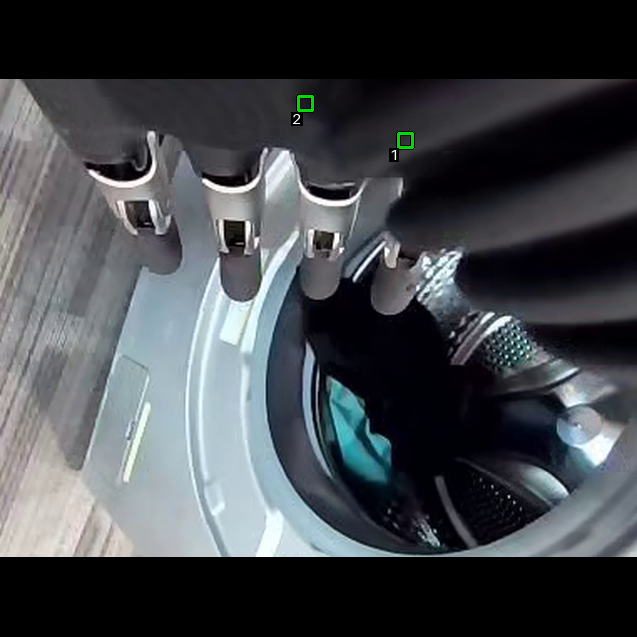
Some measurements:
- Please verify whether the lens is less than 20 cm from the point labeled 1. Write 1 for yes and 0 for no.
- 1
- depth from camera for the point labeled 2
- around 7.0 cm
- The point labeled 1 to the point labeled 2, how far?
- around 1.5 cm
